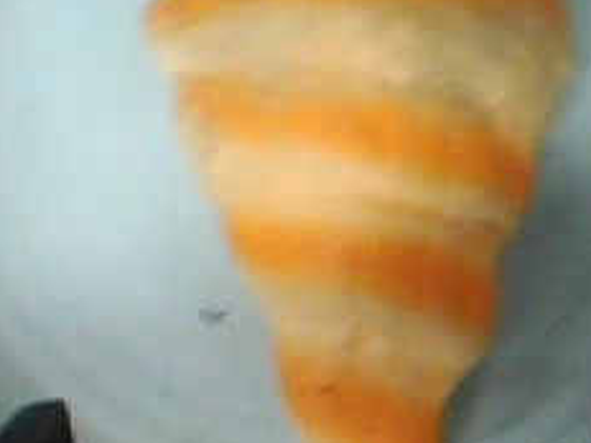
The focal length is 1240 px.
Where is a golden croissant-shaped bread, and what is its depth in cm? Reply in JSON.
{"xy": [360, 26], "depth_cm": 22.6}
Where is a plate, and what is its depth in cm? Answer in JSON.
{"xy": [26, 243], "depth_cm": 25.9}
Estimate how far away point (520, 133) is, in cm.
24.5
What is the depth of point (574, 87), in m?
0.277
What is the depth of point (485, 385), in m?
0.262
